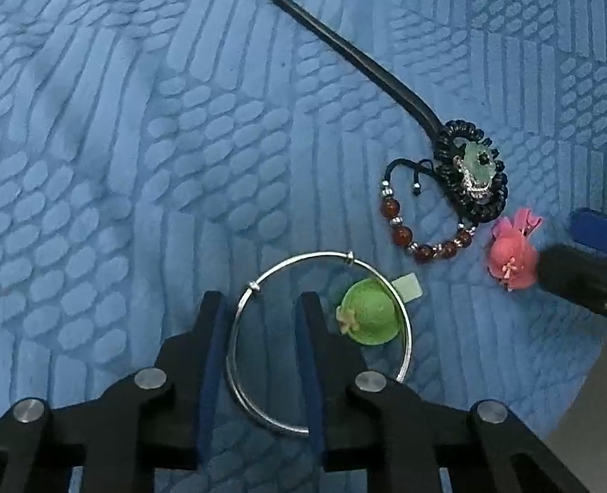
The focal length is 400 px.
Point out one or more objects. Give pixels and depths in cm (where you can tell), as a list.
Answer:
- red bead bracelet (426, 250)
- silver bangle (406, 332)
- black hair stick (343, 41): 18.3 cm
- blue blanket (35, 162): 11.3 cm

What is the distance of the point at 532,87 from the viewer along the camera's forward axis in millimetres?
217

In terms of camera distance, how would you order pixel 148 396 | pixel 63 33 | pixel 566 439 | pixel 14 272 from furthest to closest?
pixel 566 439 → pixel 63 33 → pixel 14 272 → pixel 148 396

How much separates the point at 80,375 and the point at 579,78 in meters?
0.300

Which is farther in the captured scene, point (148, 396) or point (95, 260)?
point (95, 260)

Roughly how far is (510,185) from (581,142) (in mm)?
73

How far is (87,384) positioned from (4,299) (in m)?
0.037

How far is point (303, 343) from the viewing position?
106mm

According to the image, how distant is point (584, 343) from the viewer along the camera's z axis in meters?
0.199

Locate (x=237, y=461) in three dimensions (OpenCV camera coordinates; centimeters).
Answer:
(-1.9, 7.0, 11.5)

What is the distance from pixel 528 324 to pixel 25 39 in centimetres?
26.9

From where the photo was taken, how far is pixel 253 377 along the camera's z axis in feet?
0.410

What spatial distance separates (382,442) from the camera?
6.7 centimetres

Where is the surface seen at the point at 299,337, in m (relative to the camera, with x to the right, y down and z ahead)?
(-0.001, 0.026, 0.112)

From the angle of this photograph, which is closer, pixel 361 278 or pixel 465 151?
pixel 361 278

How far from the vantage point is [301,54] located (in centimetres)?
17.4

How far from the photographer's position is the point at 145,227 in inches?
4.88

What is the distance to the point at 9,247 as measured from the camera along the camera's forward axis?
4.06 inches
